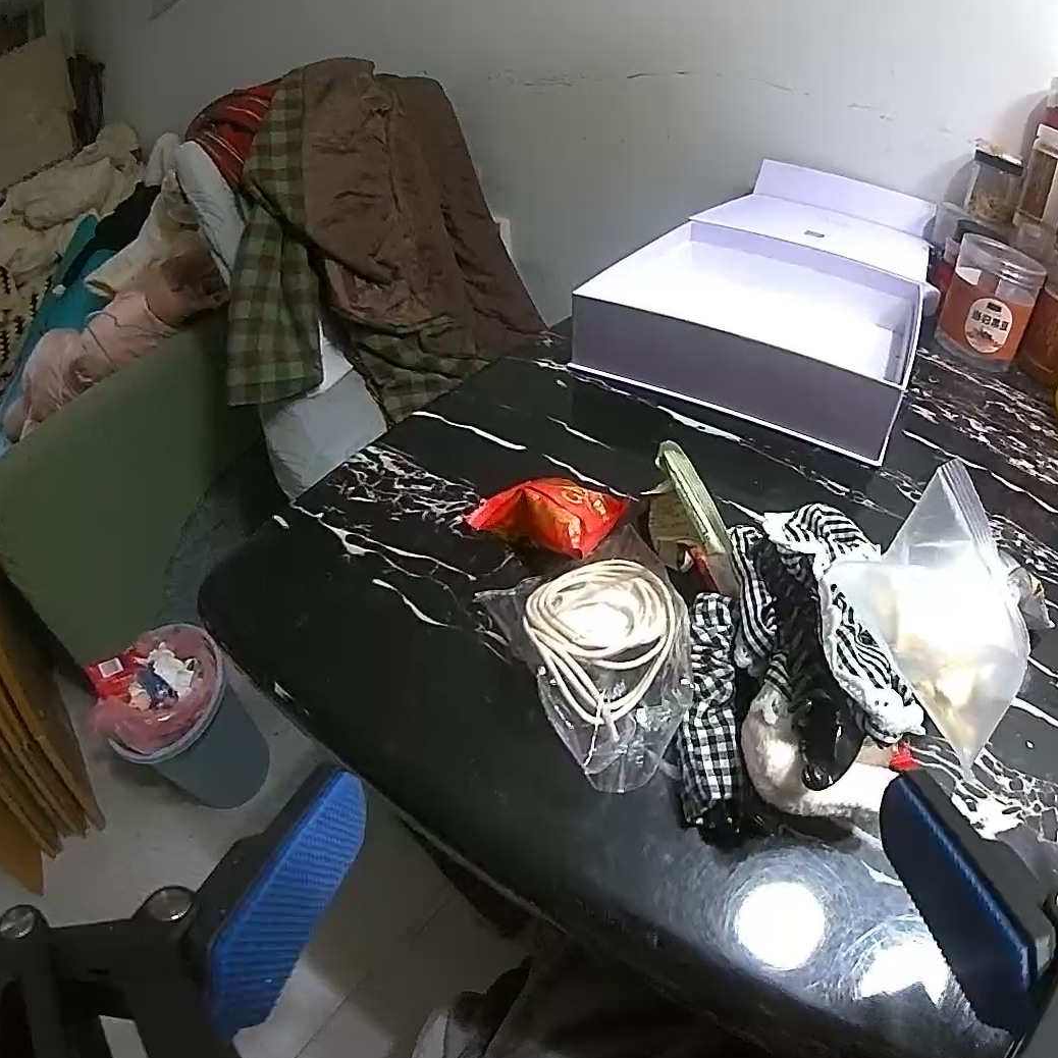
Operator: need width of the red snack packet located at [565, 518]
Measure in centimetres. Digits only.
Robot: 3.3
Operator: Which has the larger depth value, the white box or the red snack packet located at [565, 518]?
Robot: white box
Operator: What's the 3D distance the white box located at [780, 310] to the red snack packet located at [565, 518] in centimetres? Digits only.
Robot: 35.0
